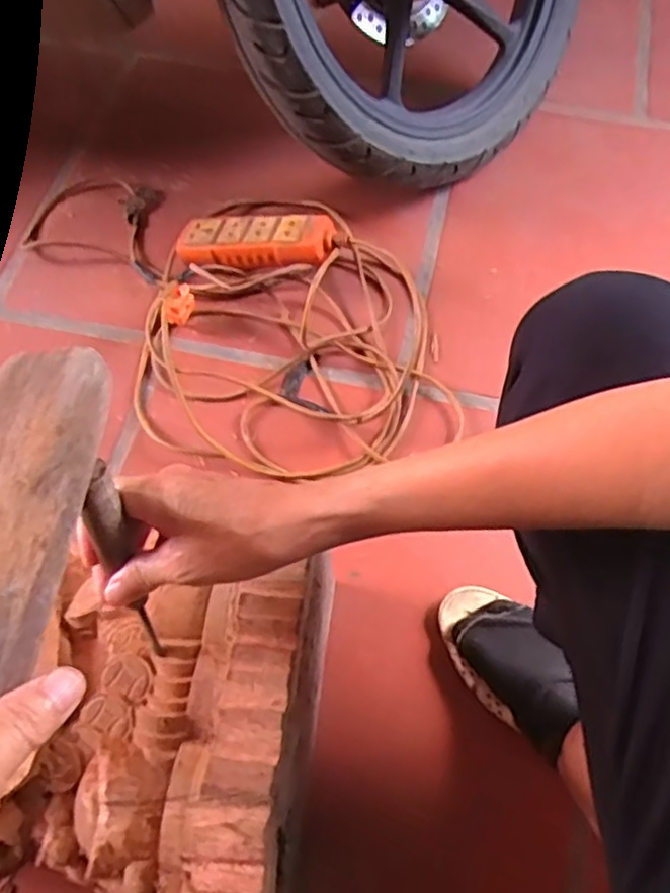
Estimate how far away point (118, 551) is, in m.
0.39
